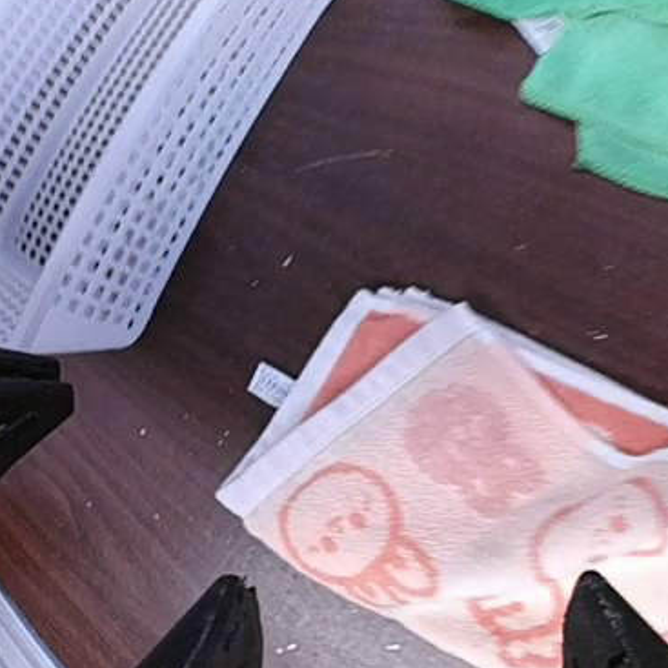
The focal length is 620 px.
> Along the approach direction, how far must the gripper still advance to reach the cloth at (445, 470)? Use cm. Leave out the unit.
11.6
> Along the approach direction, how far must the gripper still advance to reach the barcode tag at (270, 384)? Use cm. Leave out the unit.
18.6
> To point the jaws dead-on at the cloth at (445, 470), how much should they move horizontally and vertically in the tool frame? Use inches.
0.6 right, then 2.8 down
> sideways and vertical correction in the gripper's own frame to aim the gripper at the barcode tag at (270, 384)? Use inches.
2.6 left, then 3.1 down
